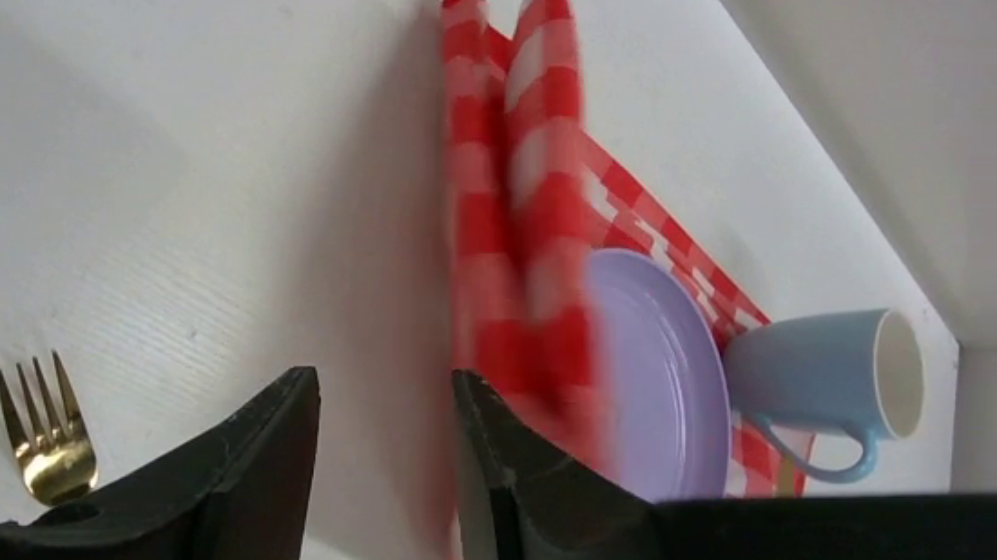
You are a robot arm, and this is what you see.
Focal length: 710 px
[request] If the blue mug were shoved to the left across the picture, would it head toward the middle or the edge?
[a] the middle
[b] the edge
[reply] [a] the middle
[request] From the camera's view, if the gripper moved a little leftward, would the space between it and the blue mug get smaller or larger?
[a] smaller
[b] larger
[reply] [b] larger
